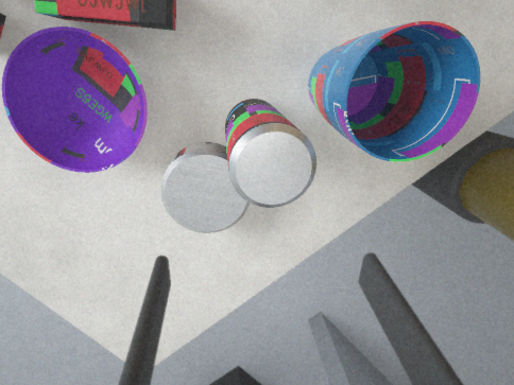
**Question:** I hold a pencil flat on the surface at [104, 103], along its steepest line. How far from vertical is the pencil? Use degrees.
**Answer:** 90°

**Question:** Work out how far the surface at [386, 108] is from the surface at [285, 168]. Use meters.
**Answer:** 0.143 m

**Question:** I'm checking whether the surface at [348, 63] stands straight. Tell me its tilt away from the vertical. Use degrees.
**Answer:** 1°

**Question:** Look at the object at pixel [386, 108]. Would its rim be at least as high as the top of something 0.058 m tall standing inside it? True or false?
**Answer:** true

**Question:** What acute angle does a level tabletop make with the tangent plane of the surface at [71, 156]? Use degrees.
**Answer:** 53°

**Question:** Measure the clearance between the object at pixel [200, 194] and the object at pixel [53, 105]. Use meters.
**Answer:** 0.033 m

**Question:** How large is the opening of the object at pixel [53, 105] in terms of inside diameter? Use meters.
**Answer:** 0.110 m

